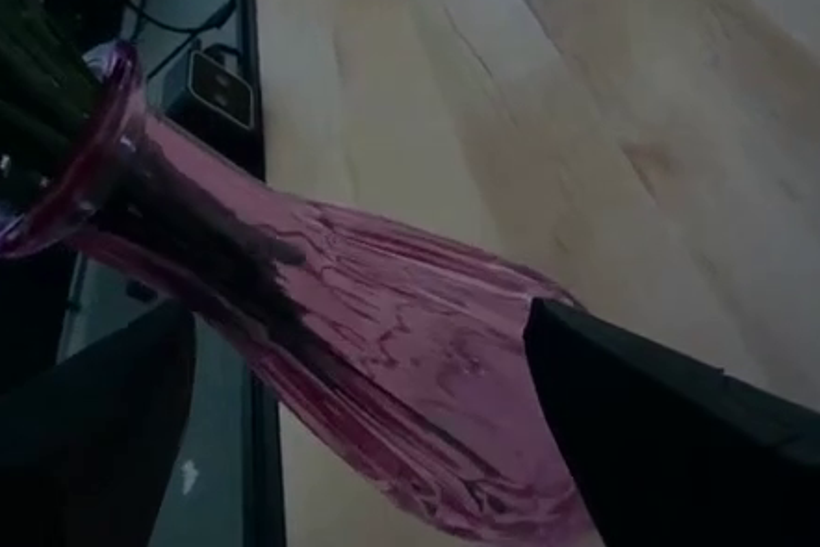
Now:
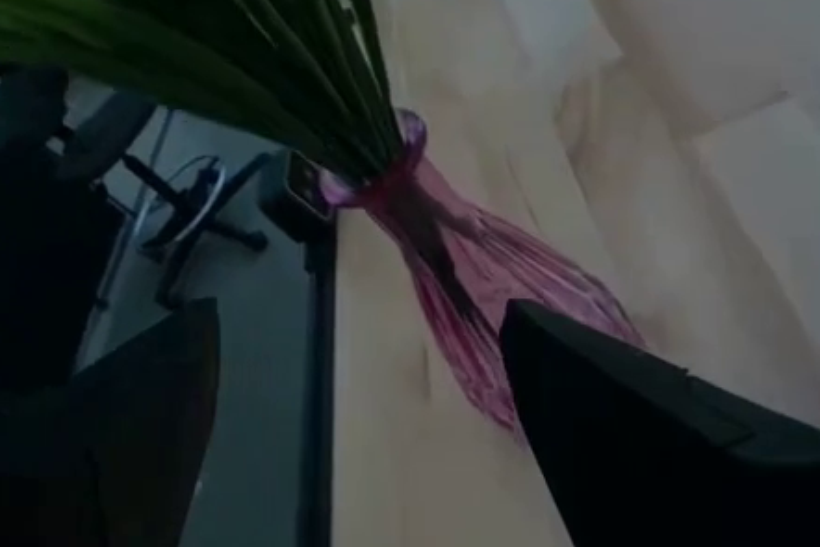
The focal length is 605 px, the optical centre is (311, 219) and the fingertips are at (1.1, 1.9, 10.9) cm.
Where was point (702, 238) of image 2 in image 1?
[702, 40]
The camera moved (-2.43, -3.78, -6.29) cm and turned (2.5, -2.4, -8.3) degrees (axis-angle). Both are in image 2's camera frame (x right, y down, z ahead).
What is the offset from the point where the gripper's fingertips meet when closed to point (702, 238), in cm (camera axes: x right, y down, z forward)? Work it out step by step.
In image 1: (702, 40)
Lens distortion: small
Corrected for the turn = (702, 40) rotated by (-2.5, 2.4, 8.3) degrees = (755, 124)
Disparity in y = 124 - 238 = -114 px
Pixels from centre = 124 - 219 = -95 px
Depth = (focal length · move down - pixels from centre · move ahead) / disparity = (605 · (-3.78) - (-95) · (-6.29)) / (-114) = (-2286.9 - 597.55) / (-114) = -2884.45 / (-114) = 25.3 cm
Right of the camera ≈ 16.5 cm
Down from the camera ≈ 0.8 cm
Offset = (right, down, depth) - fingertips = (16.5, 0.8, 25.3) - (1.1, 1.9, 10.9) = (15.4, -1.1, 14.4) cm
Between the fingers? no
